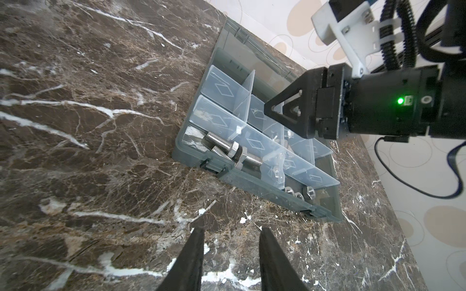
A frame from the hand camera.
1. Please estimate how far the smoky-grey organizer box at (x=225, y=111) lies ahead of the gripper tips along its pointing axis. A rough figure will do.
15 centimetres.
2. In the gripper's frame, what is the left/right and up/down move toward the smoky-grey organizer box? A rough figure will do.
0 centimetres to the left, then 3 centimetres up.
